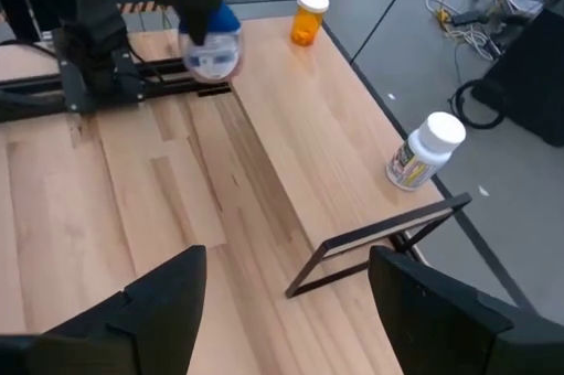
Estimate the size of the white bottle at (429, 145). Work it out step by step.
Physical size ≈ 10.0 cm
Edges: (393, 182), (456, 119)
Size in the image = √((456 − 393)² + (182 − 119)²) = 89 px
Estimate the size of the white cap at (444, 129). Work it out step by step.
Physical size ≈ 4.5 cm
Edges: (429, 149), (454, 117)
Size in the image = √((454 − 429)² + (149 − 117)²) = 41 px
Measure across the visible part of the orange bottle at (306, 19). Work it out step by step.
Physical size ≈ 4.0 cm
Edges: (295, 17), (321, 23)
Size in the image = √((321 − 295)² + (23 − 17)²) = 27 px
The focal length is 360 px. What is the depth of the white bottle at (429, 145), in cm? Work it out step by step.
Depth = focal length × physical size ÷ size in the image = 360 × 10.0 ÷ 89 = 40.4 cm
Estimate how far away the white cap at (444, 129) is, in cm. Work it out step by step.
Depth = focal length × physical size ÷ size in the image = 360 × 4.5 ÷ 41 = 39.5 cm
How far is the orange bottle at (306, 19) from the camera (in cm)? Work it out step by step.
Depth = focal length × physical size ÷ size in the image = 360 × 4.0 ÷ 27 = 53.3 cm
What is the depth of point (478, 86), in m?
2.049
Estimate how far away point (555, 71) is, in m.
1.820
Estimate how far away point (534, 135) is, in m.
2.109
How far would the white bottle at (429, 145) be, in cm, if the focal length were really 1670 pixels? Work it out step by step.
Depth = focal length × physical size ÷ size in the image = 1670 × 10.0 ÷ 89 = 187.6 cm
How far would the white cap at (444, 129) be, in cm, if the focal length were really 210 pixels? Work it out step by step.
Depth = focal length × physical size ÷ size in the image = 210 × 4.5 ÷ 41 = 23.0 cm
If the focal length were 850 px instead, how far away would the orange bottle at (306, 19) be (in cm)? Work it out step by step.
Depth = focal length × physical size ÷ size in the image = 850 × 4.0 ÷ 27 = 125.9 cm
